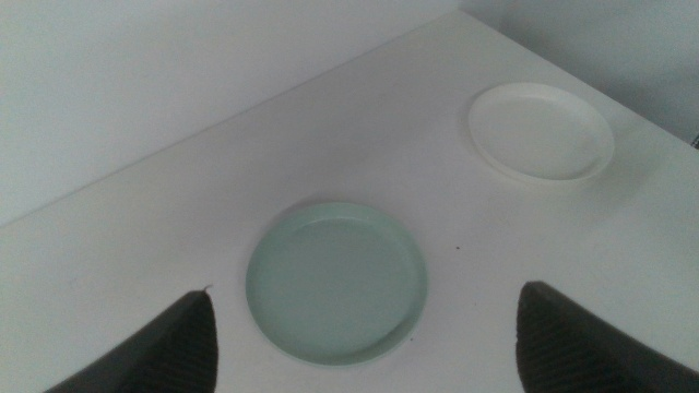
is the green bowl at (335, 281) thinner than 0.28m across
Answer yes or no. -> Yes.
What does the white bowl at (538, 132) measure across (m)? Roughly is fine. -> 0.19m.
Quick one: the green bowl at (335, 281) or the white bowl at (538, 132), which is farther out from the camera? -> The white bowl.
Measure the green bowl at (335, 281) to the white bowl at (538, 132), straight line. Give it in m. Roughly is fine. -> 0.36m.
